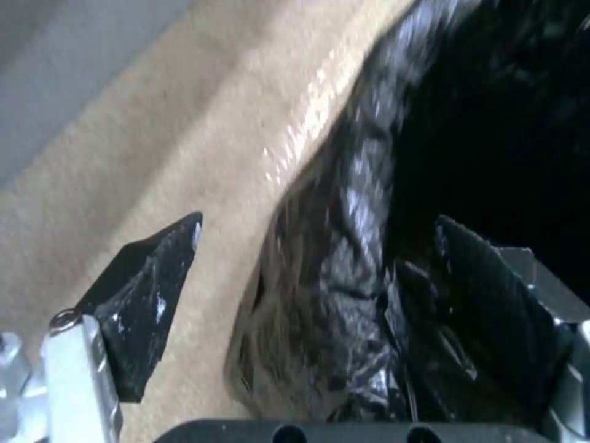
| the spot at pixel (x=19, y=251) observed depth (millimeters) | 313 |
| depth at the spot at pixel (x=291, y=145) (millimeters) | 382 |
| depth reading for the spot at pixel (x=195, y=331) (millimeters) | 309 |
